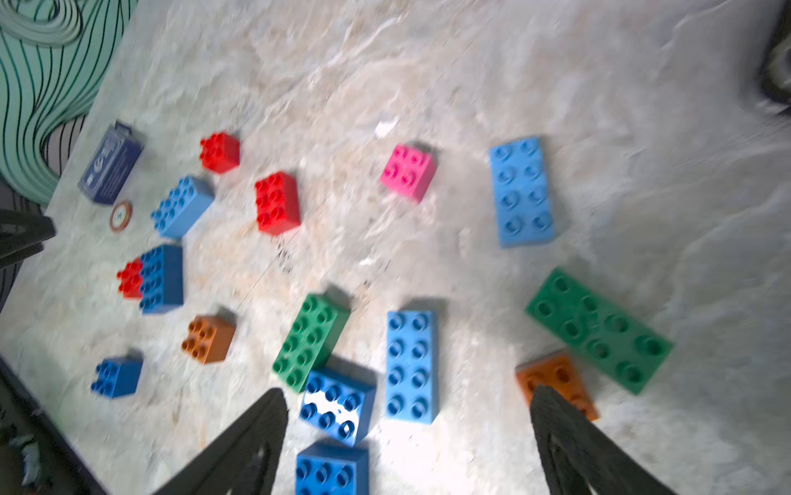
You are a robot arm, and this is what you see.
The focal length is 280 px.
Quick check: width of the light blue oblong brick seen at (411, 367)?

3.4cm

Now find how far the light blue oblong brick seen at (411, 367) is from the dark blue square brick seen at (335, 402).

6.1cm

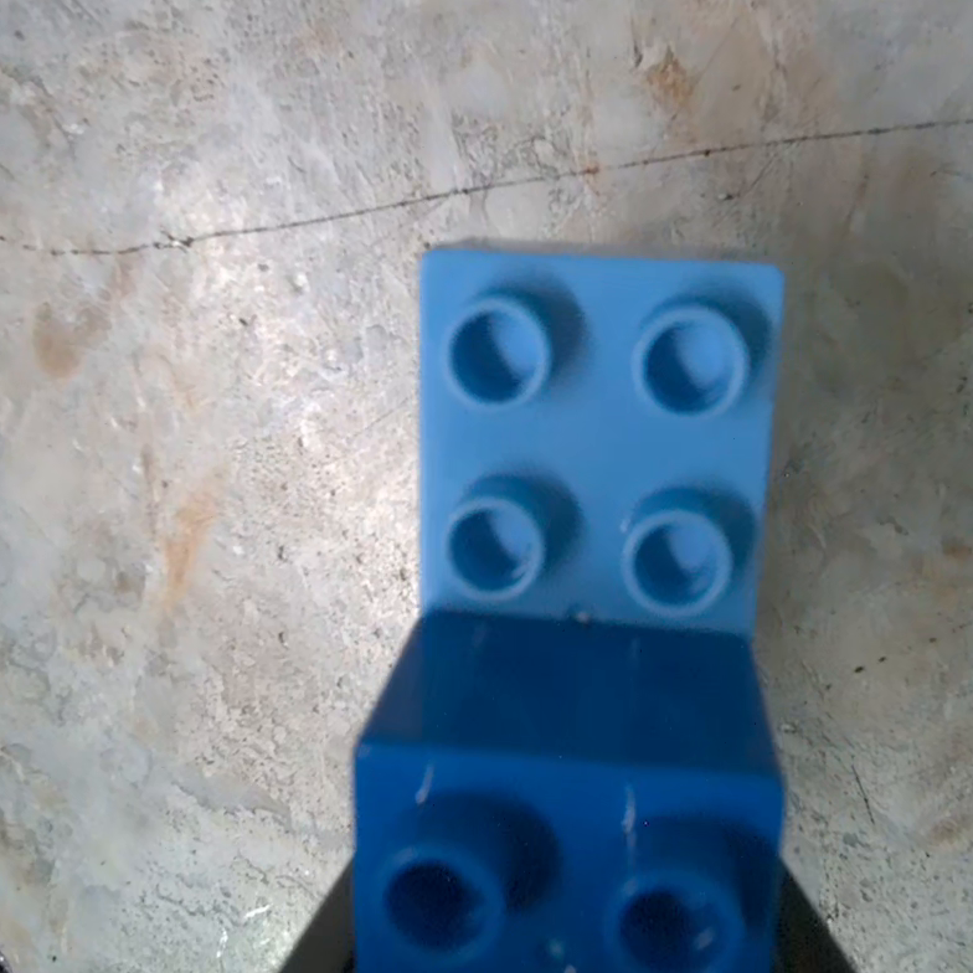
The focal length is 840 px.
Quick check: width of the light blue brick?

3.0cm

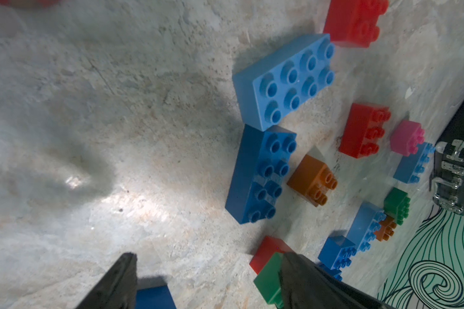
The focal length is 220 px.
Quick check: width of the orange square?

3.5cm

